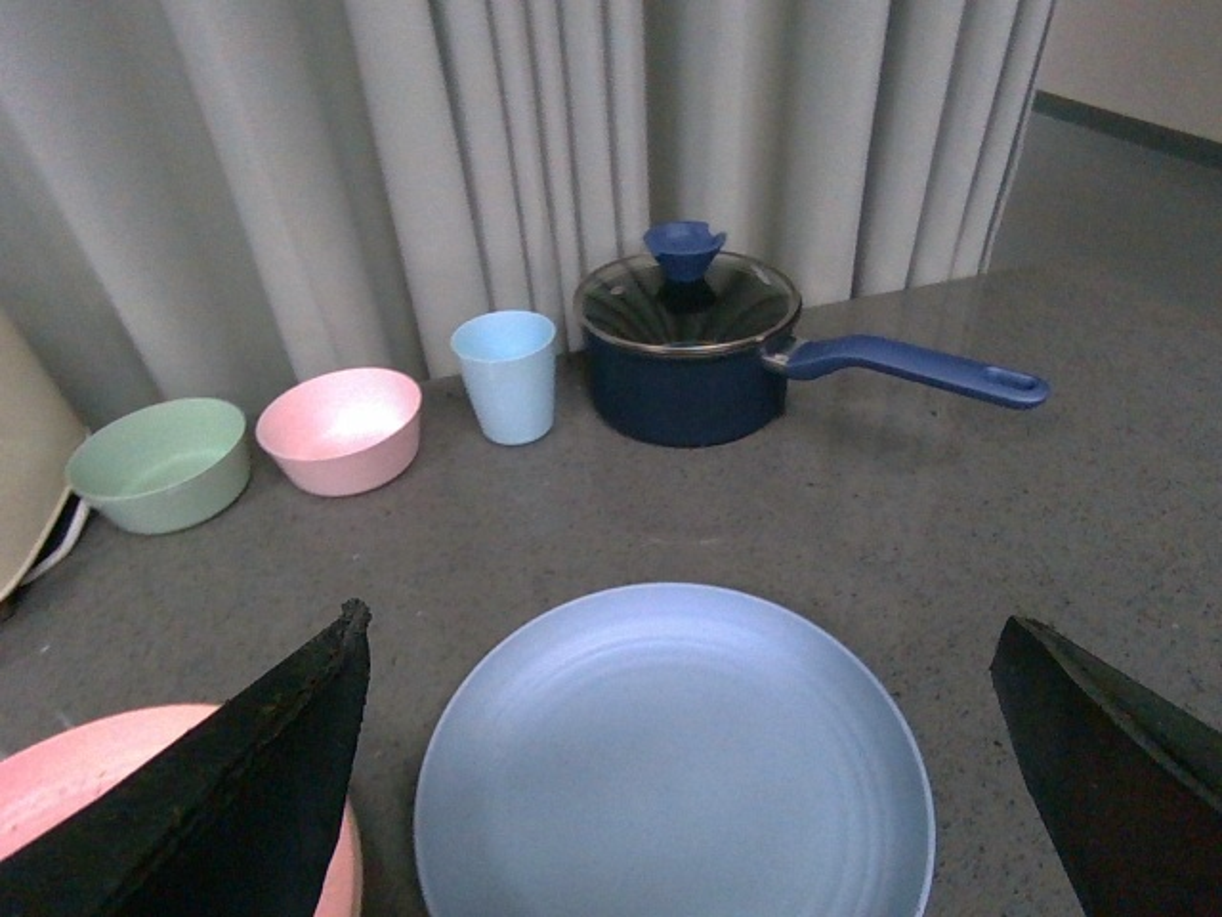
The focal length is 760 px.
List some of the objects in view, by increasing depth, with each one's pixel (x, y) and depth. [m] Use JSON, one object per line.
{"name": "pink plate", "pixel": [52, 780], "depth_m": 0.346}
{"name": "light blue plate", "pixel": [644, 749], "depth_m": 0.364}
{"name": "dark blue saucepan", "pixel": [896, 352], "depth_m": 0.468}
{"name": "beige kettle", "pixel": [39, 428], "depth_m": 0.518}
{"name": "green bowl", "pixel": [174, 465], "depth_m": 0.578}
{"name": "pink bowl", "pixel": [344, 432], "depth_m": 0.595}
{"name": "light blue cup", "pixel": [506, 358], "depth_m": 0.597}

